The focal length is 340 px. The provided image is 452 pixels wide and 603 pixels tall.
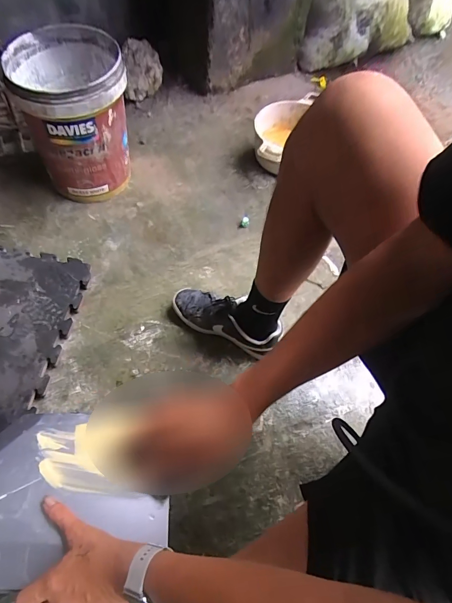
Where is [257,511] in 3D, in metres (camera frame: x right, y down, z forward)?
(0.063, 0.419, 0.626)

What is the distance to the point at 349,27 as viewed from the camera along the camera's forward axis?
1.595m

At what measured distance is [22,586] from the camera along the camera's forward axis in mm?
314

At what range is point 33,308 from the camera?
2.714 feet

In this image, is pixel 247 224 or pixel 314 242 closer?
pixel 314 242

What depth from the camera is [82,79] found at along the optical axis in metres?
1.140

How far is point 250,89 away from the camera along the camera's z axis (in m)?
1.558

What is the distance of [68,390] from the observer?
729mm

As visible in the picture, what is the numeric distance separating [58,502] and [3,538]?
7.7 cm

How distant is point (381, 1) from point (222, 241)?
3.886 feet

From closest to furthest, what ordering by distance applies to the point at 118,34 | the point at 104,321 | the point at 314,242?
the point at 314,242 → the point at 104,321 → the point at 118,34

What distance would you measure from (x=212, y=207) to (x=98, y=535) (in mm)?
974

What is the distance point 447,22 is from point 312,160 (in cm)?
199.3

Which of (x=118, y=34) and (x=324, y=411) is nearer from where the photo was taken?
(x=324, y=411)

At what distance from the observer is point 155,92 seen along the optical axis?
1.482 meters

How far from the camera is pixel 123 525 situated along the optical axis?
37.9 centimetres

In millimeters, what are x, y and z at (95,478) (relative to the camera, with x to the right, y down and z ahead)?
(-174, 238, 402)

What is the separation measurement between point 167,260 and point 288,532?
0.755 meters

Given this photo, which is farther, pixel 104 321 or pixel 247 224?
pixel 247 224

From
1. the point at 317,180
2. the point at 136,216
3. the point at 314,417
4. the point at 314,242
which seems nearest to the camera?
the point at 317,180

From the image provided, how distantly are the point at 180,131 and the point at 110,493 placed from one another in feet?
4.235

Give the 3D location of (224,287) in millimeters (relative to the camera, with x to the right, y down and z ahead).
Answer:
(-12, -24, 963)

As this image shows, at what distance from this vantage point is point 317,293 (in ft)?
3.227
